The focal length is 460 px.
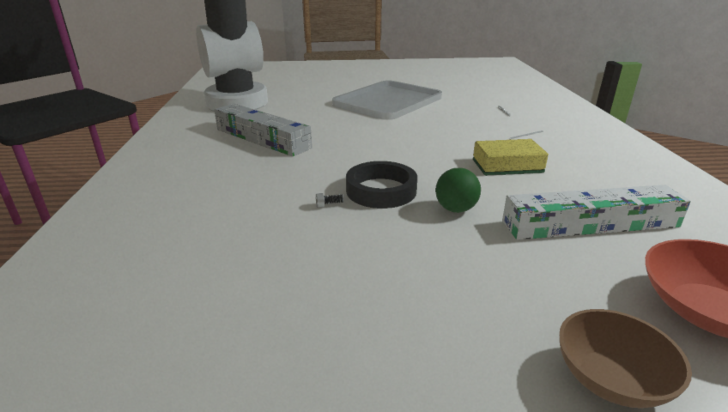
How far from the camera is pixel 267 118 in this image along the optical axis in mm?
791

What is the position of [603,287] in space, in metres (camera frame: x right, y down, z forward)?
(0.239, 0.081, 0.462)

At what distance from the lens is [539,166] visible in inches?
26.94

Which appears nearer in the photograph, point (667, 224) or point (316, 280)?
point (316, 280)

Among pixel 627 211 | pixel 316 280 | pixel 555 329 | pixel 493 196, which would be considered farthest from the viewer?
pixel 493 196

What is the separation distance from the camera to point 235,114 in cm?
80.7

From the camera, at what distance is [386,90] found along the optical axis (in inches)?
42.23

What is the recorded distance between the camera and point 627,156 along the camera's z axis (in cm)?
74.5

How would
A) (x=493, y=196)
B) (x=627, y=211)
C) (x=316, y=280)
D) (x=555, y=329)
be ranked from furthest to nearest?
(x=493, y=196)
(x=627, y=211)
(x=316, y=280)
(x=555, y=329)

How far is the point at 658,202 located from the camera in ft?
1.764

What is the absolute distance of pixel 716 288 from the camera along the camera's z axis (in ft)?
1.487

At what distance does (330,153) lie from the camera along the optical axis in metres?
0.760

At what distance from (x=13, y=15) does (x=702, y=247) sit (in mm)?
2115

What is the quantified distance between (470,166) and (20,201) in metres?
2.121

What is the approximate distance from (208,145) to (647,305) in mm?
671

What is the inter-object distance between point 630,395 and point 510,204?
0.265 m

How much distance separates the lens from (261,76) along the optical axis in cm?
119.8

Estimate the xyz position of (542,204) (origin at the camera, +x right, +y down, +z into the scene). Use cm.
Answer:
(20.5, -0.1, 53.3)

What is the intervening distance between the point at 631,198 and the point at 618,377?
260 mm

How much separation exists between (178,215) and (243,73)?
44.7 centimetres

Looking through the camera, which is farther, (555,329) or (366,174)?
(366,174)

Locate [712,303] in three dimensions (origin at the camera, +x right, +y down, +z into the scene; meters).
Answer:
(0.328, 0.092, 0.435)

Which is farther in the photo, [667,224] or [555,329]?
[667,224]
